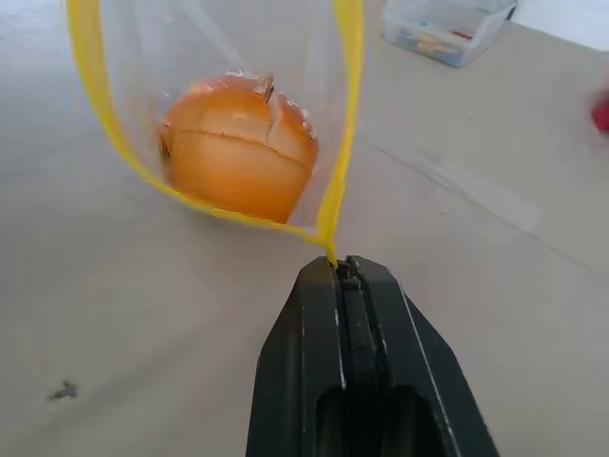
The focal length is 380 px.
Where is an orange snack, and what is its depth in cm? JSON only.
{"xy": [238, 147], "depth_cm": 13.2}
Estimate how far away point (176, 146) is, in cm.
14.9
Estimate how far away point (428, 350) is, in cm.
6.3
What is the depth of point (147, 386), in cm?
12.4
